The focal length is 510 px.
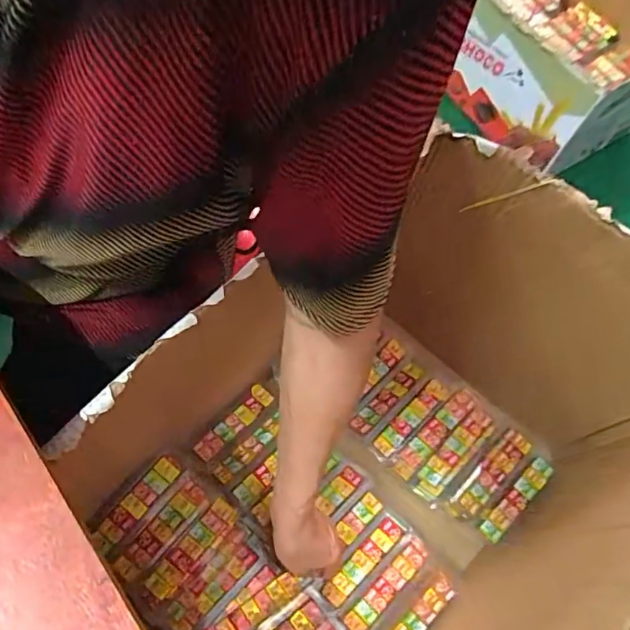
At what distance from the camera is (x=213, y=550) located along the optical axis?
19.12 inches

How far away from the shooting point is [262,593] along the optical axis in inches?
20.00

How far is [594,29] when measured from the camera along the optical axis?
4.727ft

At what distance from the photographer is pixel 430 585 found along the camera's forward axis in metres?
0.538

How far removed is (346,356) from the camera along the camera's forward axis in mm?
368

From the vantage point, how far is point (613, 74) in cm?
139.6

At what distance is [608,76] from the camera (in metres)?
1.389

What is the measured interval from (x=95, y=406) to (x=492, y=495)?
476mm

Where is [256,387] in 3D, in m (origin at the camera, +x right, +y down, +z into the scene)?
(-0.079, 0.099, 0.630)

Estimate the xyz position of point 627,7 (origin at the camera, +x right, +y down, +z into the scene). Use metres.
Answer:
(0.688, -0.658, 1.451)

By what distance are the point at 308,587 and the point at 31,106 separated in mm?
512

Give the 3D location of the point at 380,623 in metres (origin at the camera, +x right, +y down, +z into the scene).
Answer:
(0.071, 0.342, 0.509)

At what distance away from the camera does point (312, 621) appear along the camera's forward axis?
504mm

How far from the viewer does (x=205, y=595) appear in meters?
0.487

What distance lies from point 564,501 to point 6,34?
622mm

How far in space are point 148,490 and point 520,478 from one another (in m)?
0.441

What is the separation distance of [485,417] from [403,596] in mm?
246
